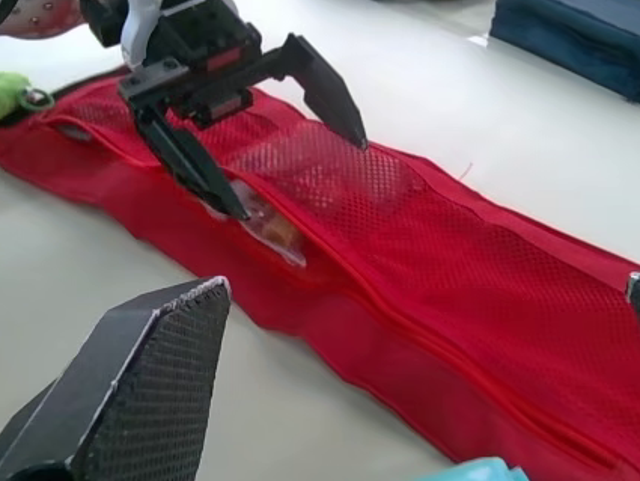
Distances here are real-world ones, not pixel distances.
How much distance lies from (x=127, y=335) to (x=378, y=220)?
0.958 ft

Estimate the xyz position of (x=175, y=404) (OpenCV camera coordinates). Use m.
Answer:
(-0.019, 0.022, 0.078)

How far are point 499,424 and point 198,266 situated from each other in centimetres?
18.0

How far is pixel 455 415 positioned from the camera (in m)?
0.257

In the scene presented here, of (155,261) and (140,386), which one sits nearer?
(140,386)

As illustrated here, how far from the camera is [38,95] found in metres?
0.450

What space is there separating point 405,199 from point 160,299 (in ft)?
0.990

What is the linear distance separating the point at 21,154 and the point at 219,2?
19.6 cm

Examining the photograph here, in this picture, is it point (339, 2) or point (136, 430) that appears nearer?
point (136, 430)

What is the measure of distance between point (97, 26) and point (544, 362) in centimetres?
28.9

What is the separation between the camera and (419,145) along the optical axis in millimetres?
449

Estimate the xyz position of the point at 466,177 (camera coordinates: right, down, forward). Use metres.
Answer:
(0.104, -0.046, 0.417)

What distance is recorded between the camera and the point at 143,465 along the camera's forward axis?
0.225 feet

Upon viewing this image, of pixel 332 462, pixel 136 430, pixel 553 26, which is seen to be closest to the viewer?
pixel 136 430

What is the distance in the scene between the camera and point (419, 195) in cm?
38.1

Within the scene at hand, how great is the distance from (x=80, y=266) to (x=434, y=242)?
20.1 cm

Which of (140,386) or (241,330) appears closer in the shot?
(140,386)

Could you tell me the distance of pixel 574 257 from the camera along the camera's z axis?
349 millimetres

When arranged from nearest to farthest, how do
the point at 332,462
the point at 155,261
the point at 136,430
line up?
the point at 136,430 < the point at 332,462 < the point at 155,261

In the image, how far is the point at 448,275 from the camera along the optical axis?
327mm

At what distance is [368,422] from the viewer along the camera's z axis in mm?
259

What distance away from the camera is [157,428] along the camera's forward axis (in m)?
0.073

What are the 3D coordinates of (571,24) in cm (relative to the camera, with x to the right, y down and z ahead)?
(25.3, -21.8, 58.1)
